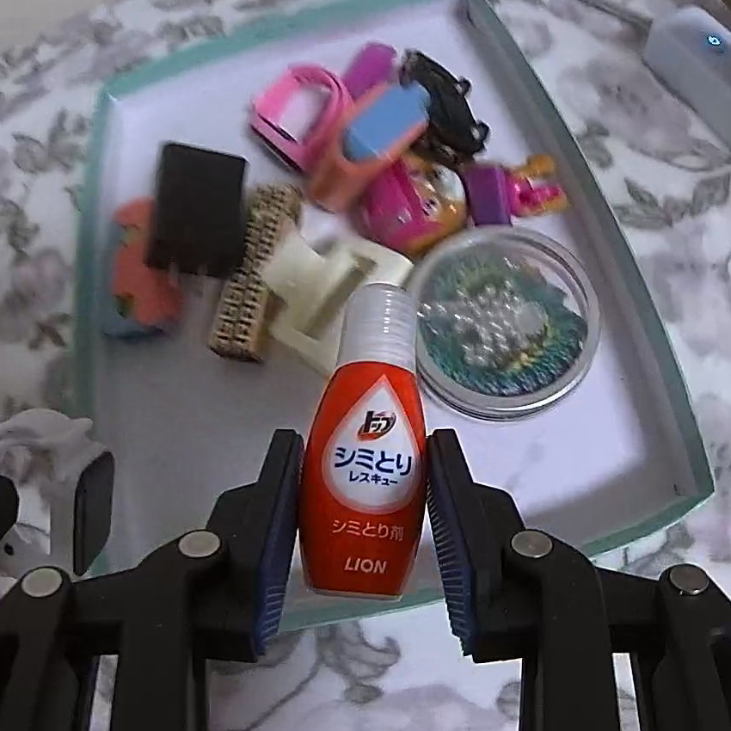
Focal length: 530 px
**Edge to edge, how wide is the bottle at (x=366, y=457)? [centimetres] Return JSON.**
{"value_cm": 2.6}

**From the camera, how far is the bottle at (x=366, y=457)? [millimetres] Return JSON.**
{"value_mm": 105}

